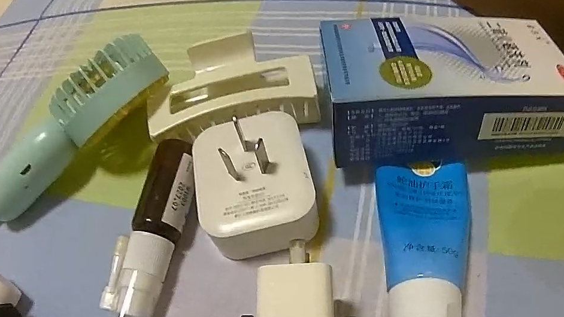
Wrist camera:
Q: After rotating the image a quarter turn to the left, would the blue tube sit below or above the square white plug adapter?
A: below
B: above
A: B
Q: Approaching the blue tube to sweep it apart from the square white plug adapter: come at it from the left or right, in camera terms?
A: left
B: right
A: A
